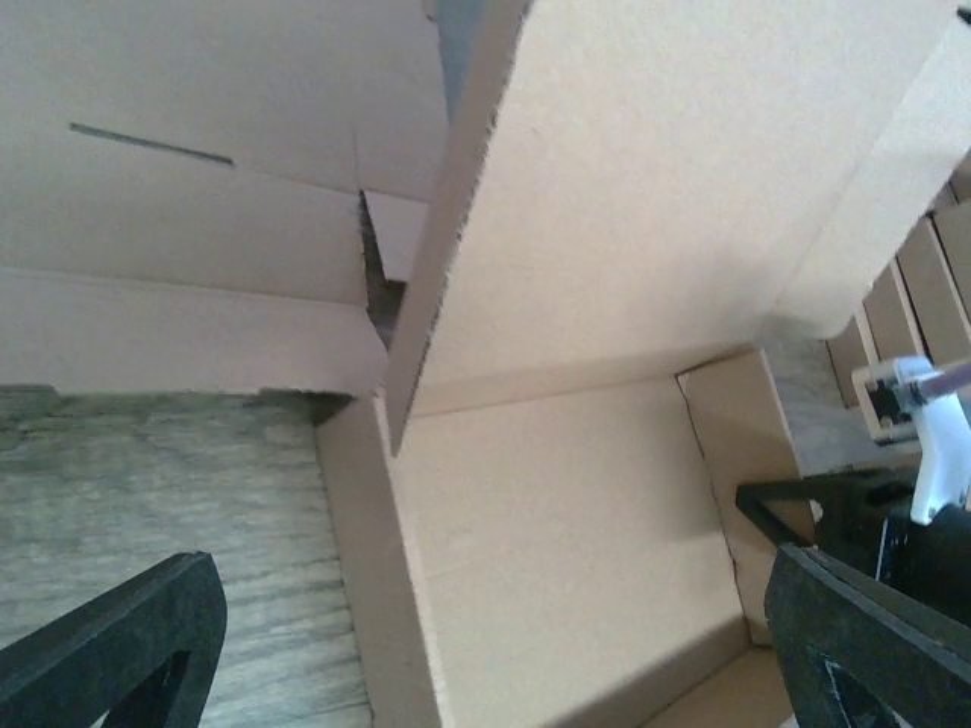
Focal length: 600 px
Determine the left-right offset of the flat cardboard sheets at [182, 182] from the fingertips.
Answer: Left by 13.1 cm
The flat cardboard sheets at [182, 182]: still ahead of the fingertips after they advance 10 cm in the direction they face?
Answer: Yep
